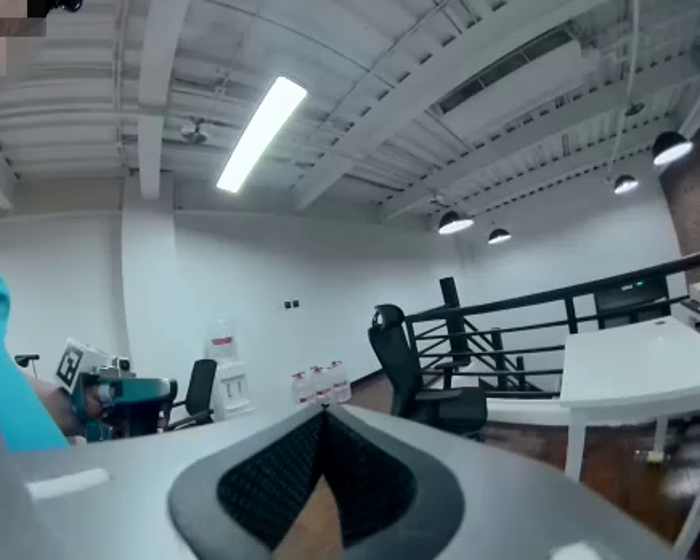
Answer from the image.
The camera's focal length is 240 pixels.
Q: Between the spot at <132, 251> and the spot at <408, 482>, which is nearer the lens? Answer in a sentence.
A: It's the spot at <408, 482>.
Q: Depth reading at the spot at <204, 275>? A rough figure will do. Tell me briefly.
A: Looks like 2.7m.
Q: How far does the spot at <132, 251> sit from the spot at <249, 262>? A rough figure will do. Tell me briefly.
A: Looks like 1.4m.
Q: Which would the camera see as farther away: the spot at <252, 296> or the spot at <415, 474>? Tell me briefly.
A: The spot at <252, 296>.
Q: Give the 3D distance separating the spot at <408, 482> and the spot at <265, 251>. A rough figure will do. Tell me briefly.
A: Estimated: 3.4m.
